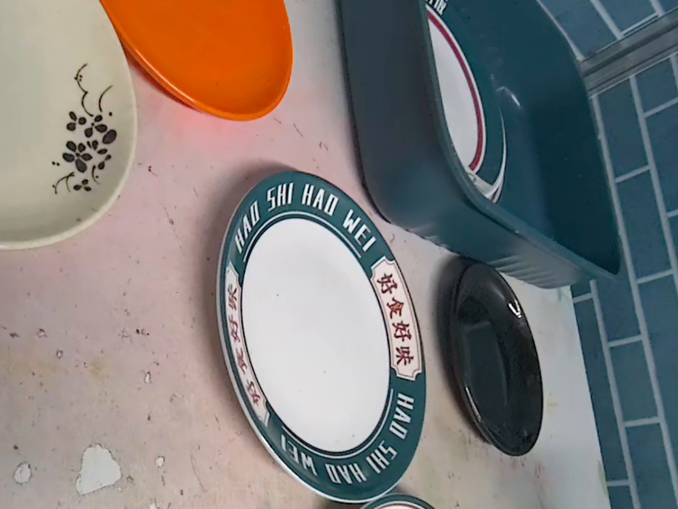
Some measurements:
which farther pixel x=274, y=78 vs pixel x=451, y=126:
Pixel x=451, y=126.
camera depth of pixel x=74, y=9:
26.1 centimeters.
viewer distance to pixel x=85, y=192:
23.5 centimeters.
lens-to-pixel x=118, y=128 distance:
25.8 centimeters.
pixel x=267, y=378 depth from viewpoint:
29.7 centimeters.
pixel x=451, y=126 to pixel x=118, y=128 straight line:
33.3 centimeters.
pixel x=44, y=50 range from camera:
25.1 centimeters.
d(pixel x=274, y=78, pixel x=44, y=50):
14.8 centimeters.
